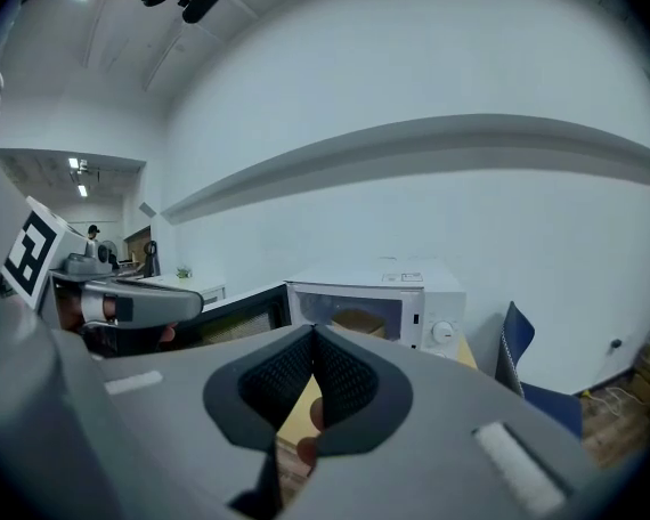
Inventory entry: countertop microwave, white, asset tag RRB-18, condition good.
[request] Please determine whether point x=276, y=152 is closer to the camera than the container at x=360, y=323.
[reply] No
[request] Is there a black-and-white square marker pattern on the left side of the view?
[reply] Yes, a black-and-white square marker is on the left.
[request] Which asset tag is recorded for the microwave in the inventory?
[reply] The microwave's recorded asset tag is RRB-18.
[request] depth from camera for point x=423, y=229
[reply] ~25.6 inches
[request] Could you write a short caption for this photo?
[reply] A gripper's dark jaws point toward a white microwave in a bright, white-walled room.
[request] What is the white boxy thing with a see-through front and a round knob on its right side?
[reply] A microwave oven
